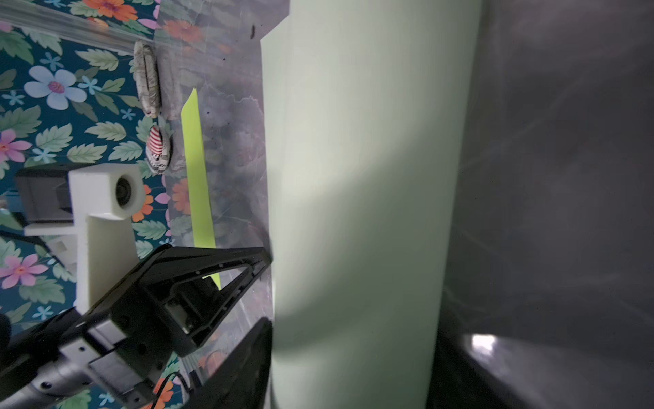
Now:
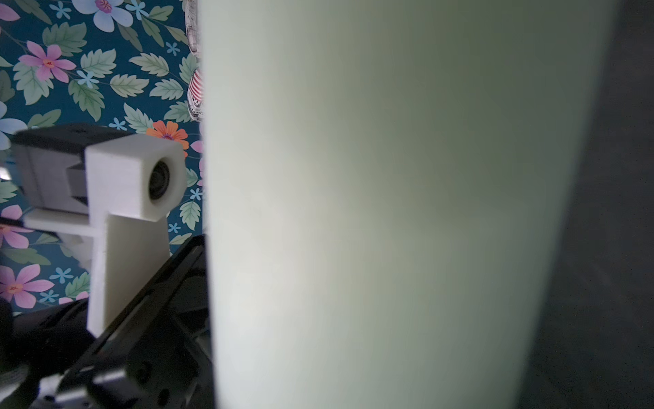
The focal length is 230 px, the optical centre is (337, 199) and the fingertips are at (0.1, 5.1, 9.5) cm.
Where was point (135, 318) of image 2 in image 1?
[113, 294]
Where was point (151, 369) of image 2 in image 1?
[129, 322]
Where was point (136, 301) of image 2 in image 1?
[114, 288]
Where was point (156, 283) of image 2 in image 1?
[129, 275]
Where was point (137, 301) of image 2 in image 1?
[114, 288]
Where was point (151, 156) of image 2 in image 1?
[115, 172]
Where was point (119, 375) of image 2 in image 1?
[106, 323]
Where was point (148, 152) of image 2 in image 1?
[113, 170]
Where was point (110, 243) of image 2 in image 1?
[90, 237]
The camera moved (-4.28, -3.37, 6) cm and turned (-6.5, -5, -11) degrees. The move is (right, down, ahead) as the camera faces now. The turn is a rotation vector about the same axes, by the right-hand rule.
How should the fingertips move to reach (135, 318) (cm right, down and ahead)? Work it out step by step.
Match in image 1: (113, 294)
Lens distortion: small
Without the rotation = (113, 294) rotated by (6.5, 5, 11) degrees = (145, 221)
Parallax in y = 221 - 318 = -97 px
Pixels from centre = 221 - 199 = 22 px
Depth = (focal length * move down - pixels from centre * move ahead) / parallax = (230 * (-3.37) - 22 * 6) / (-97) = (-775.1 - 132) / (-97) = -907.1 / (-97) = 9.4 cm
Right of the camera: about -8.3 cm
Down from the camera: about 4.5 cm
Offset = (right, down, depth) - fingertips = (-8.3, 4.5, 9.4) - (0.1, 5.1, 9.5) = (-8.4, -0.6, -0.1) cm
Between the fingers? no
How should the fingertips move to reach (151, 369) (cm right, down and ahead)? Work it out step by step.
Match in image 1: (129, 322)
Lens distortion: small
Without the rotation = (129, 322) rotated by (6.5, 5, 11) degrees = (155, 248)
Parallax in y = 248 - 369 = -121 px
Pixels from centre = 248 - 199 = 49 px
Depth = (focal length * move down - pixels from centre * move ahead) / parallax = (230 * (-3.37) - 49 * 6) / (-121) = (-775.1 - 294) / (-121) = -1069.1 / (-121) = 8.8 cm
Right of the camera: about -7.2 cm
Down from the camera: about 6.1 cm
Offset = (right, down, depth) - fingertips = (-7.2, 6.1, 8.8) - (0.1, 5.1, 9.5) = (-7.3, 1.0, -0.7) cm
Between the fingers? no
